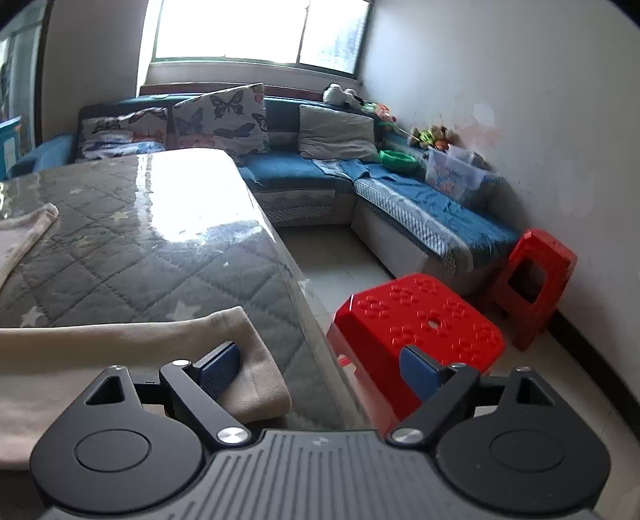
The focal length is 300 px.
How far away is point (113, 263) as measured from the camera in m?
0.212

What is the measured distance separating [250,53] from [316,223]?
199.0 cm

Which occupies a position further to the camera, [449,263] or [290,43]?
[290,43]

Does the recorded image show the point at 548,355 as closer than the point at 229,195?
No

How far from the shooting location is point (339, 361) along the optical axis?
18.9 centimetres

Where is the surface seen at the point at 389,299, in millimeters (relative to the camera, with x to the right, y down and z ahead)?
(138, 45, 574)

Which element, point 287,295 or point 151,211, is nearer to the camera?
point 287,295

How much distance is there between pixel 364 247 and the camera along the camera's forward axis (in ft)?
5.647

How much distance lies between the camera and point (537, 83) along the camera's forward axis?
3.672 feet

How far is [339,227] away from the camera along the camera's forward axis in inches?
72.86

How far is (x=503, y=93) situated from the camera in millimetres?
1370

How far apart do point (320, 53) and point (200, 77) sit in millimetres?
1245

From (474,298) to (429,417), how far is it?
158.0 cm

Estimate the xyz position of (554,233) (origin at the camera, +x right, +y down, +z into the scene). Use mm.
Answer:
(1330, -245, 1282)

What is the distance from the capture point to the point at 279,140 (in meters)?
1.964

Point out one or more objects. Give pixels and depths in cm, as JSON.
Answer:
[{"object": "red plastic stool", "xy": [420, 332], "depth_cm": 51.4}, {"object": "blue corner sofa", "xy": [400, 196], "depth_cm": 148.1}]

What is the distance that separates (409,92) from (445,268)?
1827 mm

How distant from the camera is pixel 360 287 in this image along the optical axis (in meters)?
1.402
